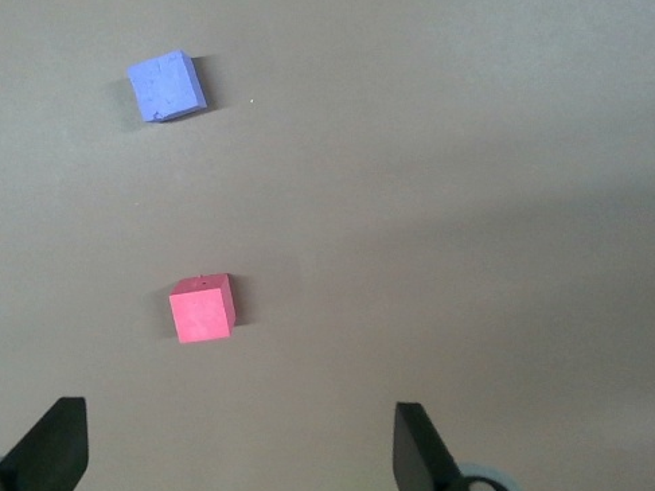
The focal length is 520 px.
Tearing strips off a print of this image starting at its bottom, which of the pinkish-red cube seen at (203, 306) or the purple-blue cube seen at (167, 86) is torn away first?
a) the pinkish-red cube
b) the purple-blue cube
a
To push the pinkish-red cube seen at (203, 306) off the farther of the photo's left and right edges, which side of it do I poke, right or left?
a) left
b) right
a
